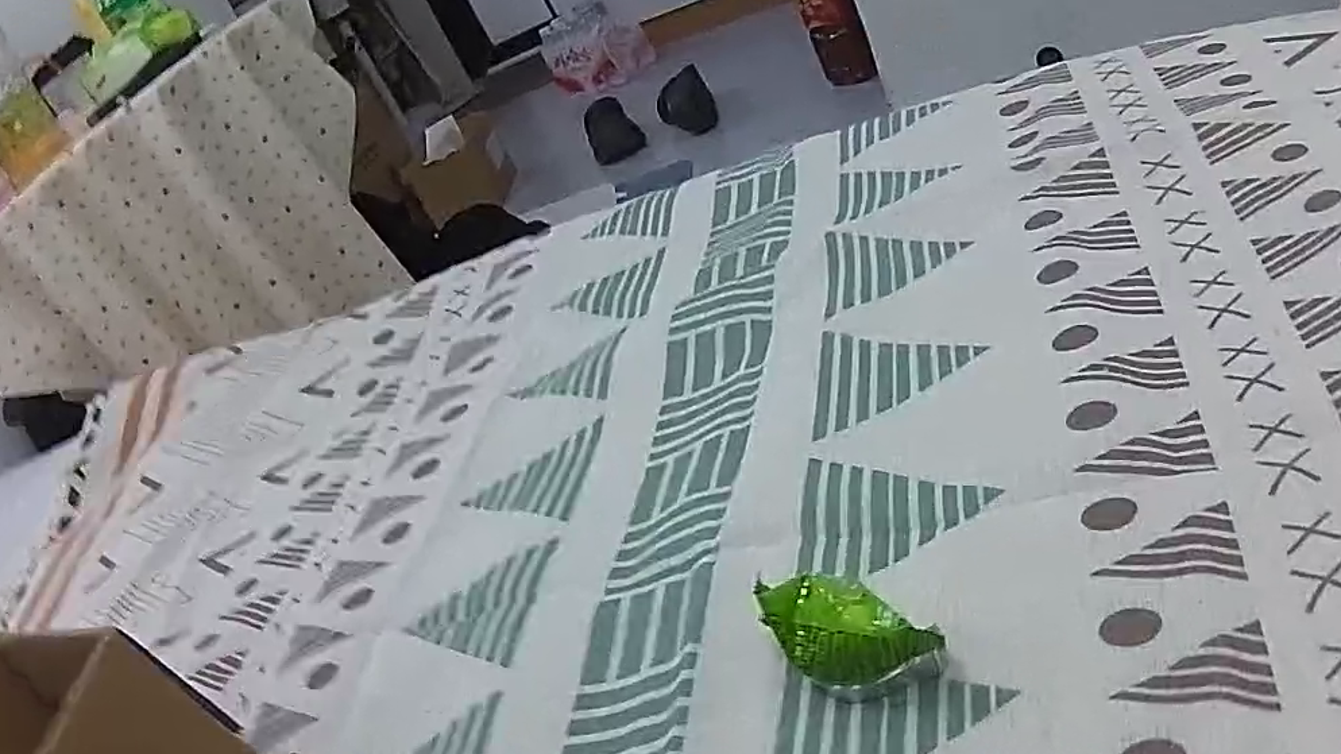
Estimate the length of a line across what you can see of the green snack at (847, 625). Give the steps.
Physical size ≈ 3.3 cm
Opposite edges: (813, 685), (870, 588)
Size in pixels = √((870 − 813)² + (685 − 588)²) = 113 px
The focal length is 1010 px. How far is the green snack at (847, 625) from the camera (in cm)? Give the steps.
Depth = focal length × physical size ÷ size in pixels = 1010 × 3.3 ÷ 113 = 29.5 cm
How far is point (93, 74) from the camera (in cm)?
80.4
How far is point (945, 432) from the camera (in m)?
0.37
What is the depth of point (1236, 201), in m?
0.40
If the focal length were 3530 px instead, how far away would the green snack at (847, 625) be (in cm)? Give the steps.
Depth = focal length × physical size ÷ size in pixels = 3530 × 3.3 ÷ 113 = 103.1 cm
